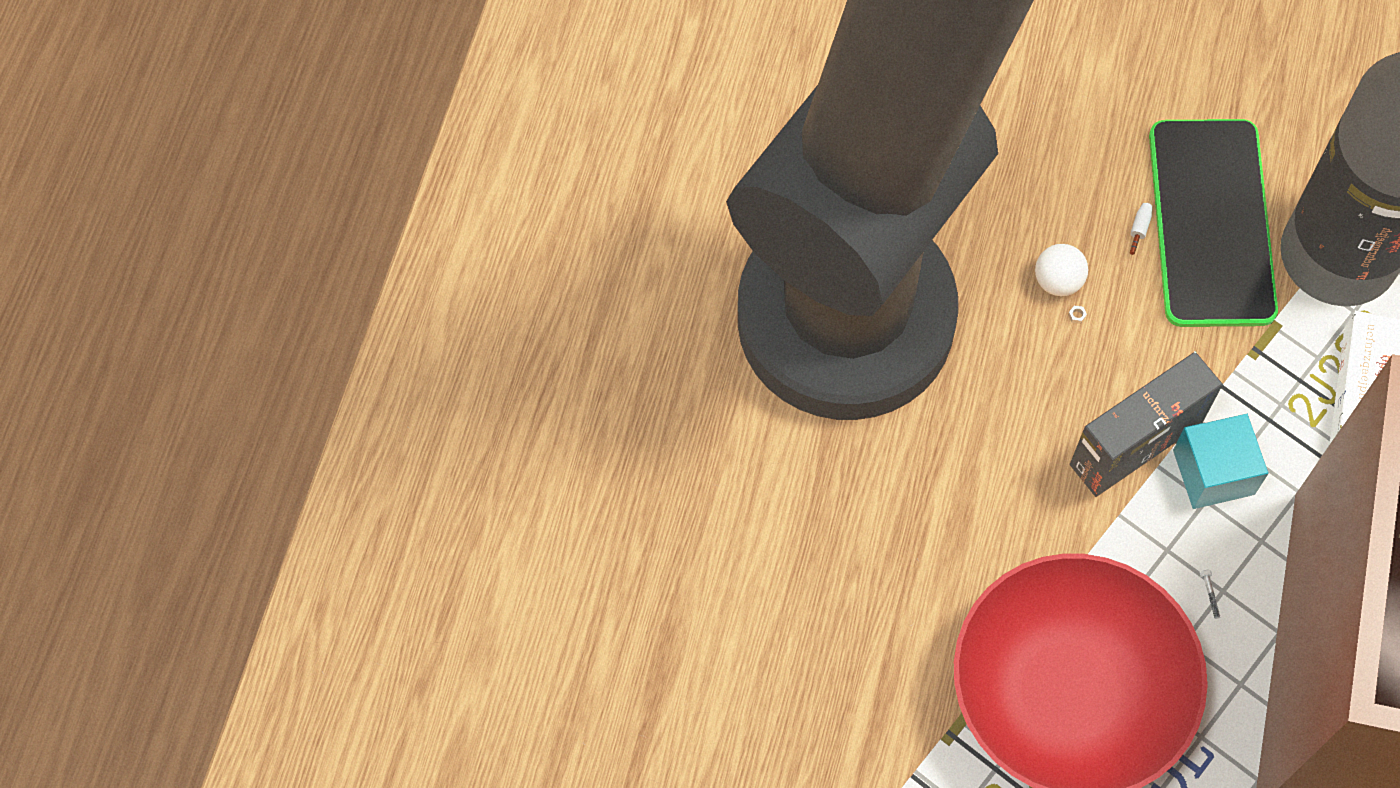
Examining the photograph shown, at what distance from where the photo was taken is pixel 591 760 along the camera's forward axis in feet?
4.417

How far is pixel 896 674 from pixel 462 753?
0.261 metres

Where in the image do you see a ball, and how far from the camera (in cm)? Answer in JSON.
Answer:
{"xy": [1061, 270], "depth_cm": 142.7}

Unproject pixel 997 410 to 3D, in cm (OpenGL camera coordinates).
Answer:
(18.5, -1.0, -142.6)

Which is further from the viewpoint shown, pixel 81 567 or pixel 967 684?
pixel 81 567

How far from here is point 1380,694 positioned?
1351 mm

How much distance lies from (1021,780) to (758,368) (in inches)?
11.86

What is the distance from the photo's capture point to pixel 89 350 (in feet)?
8.078

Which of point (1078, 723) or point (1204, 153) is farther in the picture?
point (1204, 153)

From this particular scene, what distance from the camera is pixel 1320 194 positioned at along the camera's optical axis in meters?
1.368

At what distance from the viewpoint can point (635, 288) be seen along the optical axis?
4.789 ft

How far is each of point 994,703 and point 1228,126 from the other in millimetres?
420

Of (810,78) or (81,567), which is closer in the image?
(810,78)

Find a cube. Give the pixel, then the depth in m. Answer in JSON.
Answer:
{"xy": [1220, 461], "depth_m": 1.367}

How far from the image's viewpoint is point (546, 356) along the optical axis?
1.443 metres

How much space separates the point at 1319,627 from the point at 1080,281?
0.952 feet

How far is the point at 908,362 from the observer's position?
4.595ft

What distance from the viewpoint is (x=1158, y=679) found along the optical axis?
1346 mm

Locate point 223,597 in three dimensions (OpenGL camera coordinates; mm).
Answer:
(-490, -209, -2357)
